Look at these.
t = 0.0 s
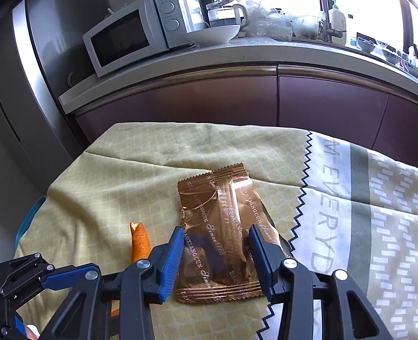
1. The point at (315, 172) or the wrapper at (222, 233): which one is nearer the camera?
The wrapper at (222, 233)
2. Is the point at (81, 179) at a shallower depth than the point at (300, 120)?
Yes
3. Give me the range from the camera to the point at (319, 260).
0.097m
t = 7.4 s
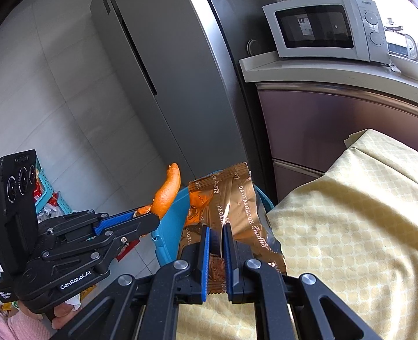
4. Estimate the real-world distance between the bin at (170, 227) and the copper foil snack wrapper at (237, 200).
0.266m
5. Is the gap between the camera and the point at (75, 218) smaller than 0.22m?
Yes
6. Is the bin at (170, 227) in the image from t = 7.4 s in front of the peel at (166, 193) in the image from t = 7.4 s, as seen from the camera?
No
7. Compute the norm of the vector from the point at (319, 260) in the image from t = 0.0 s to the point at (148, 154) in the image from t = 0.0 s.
0.221m
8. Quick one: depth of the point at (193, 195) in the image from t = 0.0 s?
0.147m
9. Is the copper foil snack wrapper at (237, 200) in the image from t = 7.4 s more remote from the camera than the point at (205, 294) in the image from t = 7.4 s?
Yes
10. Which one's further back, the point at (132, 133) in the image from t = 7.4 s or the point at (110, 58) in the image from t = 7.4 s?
The point at (132, 133) in the image from t = 7.4 s
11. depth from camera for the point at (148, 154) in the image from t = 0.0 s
0.226m
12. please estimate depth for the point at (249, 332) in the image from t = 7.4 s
0.096m
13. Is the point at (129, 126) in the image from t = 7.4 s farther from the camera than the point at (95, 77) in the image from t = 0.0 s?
Yes
